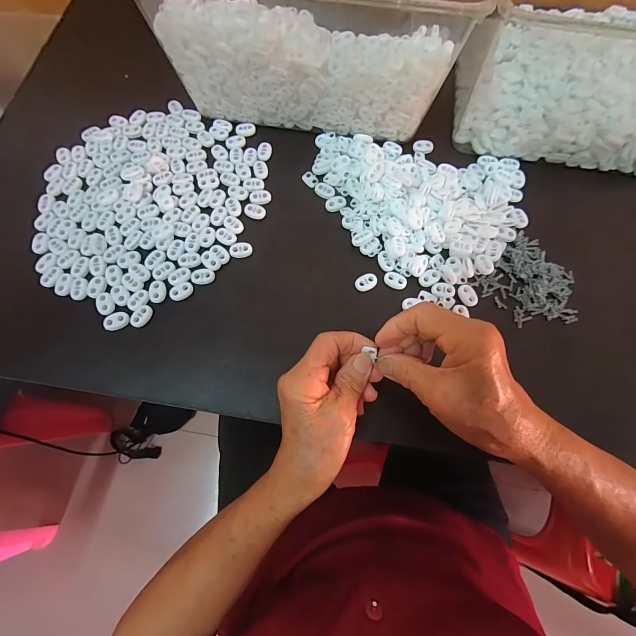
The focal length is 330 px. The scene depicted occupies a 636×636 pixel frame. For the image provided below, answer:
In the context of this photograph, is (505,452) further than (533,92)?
No

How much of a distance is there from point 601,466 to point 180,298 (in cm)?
34.9

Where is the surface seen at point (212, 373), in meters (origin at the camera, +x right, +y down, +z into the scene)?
(-0.097, 0.051, 0.299)

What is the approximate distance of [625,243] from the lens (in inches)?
13.61

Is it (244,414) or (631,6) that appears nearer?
(244,414)

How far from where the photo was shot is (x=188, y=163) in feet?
1.177

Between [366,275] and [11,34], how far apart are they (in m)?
0.766

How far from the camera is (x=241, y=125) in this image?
0.375 metres

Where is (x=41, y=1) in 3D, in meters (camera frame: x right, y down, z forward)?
(-0.505, -0.578, 0.593)

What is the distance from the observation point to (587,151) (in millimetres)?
348

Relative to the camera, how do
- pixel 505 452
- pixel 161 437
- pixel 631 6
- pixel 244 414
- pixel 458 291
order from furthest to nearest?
pixel 161 437, pixel 631 6, pixel 458 291, pixel 244 414, pixel 505 452

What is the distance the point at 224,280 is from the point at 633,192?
461 mm

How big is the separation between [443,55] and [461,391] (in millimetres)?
289

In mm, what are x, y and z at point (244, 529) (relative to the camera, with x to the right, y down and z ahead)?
(-53, 152, 233)

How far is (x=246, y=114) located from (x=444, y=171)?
0.751ft

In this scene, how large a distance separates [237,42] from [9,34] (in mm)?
579

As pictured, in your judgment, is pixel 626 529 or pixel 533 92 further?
pixel 533 92

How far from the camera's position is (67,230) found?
332 millimetres

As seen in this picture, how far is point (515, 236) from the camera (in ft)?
1.107

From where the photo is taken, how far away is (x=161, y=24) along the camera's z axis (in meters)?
0.287

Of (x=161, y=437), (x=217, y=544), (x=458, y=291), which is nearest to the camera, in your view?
(x=217, y=544)

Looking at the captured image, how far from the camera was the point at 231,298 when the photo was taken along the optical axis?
320mm

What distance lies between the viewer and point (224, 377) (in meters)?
0.298
